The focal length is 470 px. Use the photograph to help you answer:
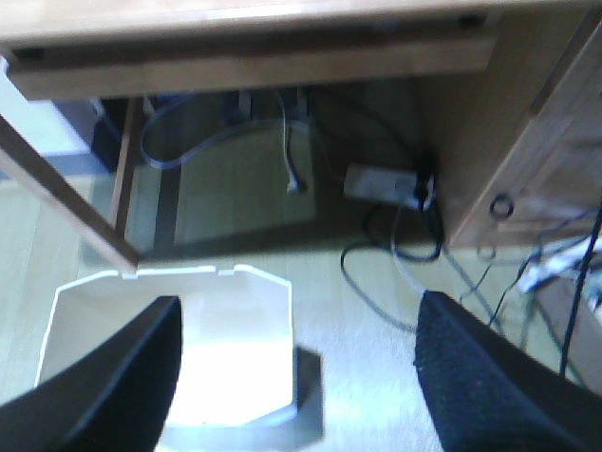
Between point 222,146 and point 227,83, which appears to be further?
point 222,146

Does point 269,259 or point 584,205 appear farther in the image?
point 269,259

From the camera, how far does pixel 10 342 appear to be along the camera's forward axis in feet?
3.396

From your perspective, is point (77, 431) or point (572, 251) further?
point (572, 251)

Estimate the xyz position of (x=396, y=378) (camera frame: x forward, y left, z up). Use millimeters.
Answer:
(1002, -201, -320)

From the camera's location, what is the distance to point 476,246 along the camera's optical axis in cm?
110.0

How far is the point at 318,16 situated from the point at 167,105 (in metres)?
0.974

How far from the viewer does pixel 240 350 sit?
869 millimetres

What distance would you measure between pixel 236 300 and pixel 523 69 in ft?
1.715

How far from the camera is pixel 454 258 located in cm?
112.0

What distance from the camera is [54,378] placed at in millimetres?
80

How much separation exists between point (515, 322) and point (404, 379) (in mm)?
285

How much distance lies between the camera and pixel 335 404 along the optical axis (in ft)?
3.228

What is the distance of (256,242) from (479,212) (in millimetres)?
517

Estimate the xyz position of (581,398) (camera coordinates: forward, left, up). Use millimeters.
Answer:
(74, -43, -27)

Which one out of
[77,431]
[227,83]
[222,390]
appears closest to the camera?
[77,431]

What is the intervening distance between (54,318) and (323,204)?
28.05 inches

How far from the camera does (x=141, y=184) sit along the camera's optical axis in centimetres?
123.1

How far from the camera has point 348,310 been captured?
1.071 m

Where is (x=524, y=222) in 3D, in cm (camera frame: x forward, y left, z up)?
(98.1, -46.4, 0.7)

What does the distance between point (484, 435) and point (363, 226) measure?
108.5cm

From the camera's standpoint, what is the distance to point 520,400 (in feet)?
0.239

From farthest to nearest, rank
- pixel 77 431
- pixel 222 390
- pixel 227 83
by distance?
pixel 222 390 → pixel 227 83 → pixel 77 431
